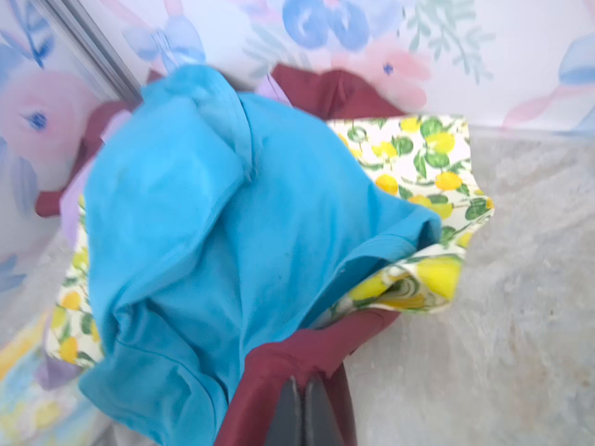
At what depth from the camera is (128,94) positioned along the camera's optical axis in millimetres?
557

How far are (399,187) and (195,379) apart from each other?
0.232 meters

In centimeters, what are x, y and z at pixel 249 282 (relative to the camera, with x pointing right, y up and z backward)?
(-3.8, -4.4, -24.7)

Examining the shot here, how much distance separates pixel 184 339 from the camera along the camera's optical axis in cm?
23.6

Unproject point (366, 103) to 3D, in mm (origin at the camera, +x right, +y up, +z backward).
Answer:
(73, 120, -330)

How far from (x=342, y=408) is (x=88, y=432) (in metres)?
0.284

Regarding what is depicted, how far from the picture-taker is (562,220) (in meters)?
0.295

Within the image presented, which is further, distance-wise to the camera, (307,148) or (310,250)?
(307,148)

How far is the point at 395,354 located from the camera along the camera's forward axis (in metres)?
0.273

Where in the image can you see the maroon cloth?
[285,364]

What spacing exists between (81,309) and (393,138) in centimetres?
30.8

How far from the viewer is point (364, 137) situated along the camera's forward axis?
31.3cm

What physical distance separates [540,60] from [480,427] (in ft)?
1.067

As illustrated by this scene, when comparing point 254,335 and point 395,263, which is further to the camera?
point 254,335

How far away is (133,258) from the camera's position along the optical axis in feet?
0.745

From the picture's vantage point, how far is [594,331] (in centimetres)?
24.9

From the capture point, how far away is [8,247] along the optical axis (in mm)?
454

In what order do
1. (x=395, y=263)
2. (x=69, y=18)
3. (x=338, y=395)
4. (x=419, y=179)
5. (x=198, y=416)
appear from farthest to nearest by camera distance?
(x=69, y=18), (x=419, y=179), (x=198, y=416), (x=395, y=263), (x=338, y=395)
